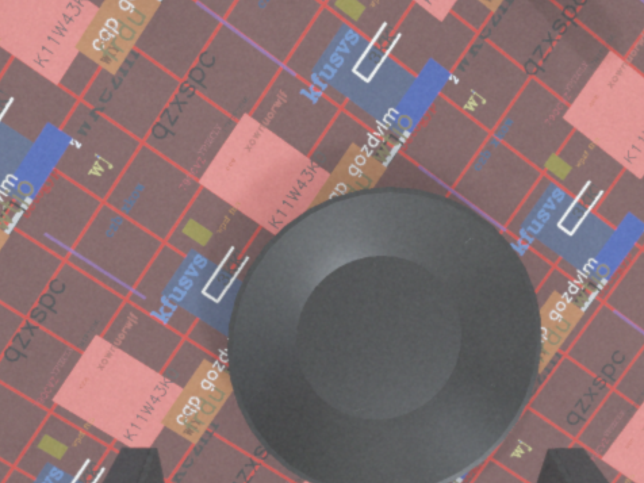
The point at x=564, y=35 is at a depth of 28.4 cm.
The depth at the plate located at x=384, y=342 is 27.7 cm.
The point at x=631, y=217 has a depth from the camera of 29.3 cm.
The segment joining the plate located at x=384, y=342 and the point at x=564, y=35 has a length of 20.7 cm.
